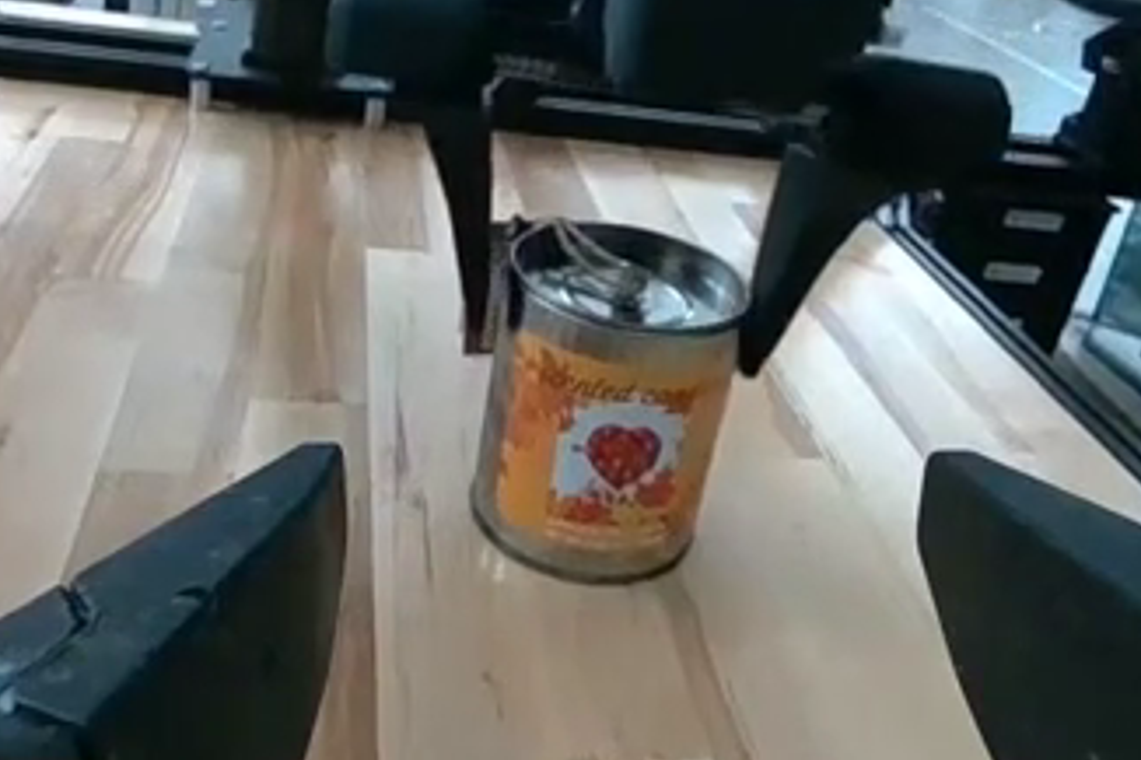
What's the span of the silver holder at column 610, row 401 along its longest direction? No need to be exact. 11 cm.
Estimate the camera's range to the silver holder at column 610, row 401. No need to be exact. 33 cm.
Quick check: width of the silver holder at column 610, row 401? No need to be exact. 7 cm.
